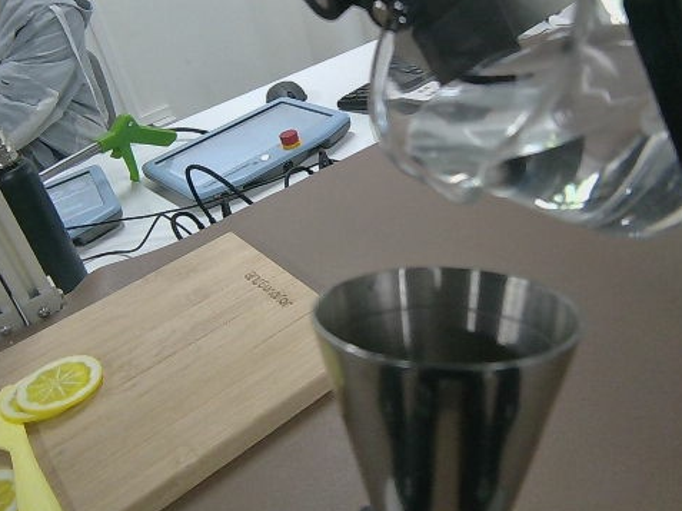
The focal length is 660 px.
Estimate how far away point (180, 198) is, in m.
1.015
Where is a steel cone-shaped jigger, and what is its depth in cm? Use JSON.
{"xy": [445, 384], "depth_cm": 9.6}
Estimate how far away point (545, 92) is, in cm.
12.4
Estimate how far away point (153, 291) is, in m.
0.574
